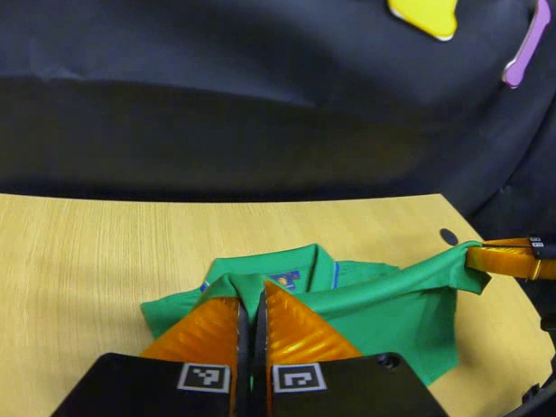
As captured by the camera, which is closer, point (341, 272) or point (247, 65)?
point (247, 65)

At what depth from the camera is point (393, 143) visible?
414mm

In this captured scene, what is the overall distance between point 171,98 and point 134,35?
0.081 metres

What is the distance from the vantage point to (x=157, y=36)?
19.3cm

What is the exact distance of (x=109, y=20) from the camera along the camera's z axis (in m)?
0.164

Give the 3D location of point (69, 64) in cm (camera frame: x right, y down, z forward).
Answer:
(-18.7, -13.9, 17.6)

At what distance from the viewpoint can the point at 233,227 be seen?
368 mm

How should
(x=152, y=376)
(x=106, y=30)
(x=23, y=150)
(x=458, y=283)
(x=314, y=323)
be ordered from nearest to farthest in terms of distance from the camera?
(x=152, y=376) → (x=314, y=323) → (x=106, y=30) → (x=23, y=150) → (x=458, y=283)

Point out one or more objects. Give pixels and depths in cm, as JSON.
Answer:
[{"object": "green polo shirt", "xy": [395, 310], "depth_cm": 30.9}, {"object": "wooden table", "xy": [43, 264], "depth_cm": 23.1}]

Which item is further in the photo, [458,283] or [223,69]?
[458,283]

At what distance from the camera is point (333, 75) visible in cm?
28.4

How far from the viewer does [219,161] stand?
0.333 m

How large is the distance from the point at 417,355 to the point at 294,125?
355 mm

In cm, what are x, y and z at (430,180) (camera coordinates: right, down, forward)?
(32.4, -5.6, 55.0)

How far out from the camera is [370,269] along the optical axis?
14.81 inches

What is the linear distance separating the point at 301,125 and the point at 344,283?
0.749 feet

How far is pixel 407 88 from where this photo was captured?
1.088 feet

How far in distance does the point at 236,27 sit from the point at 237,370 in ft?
0.914
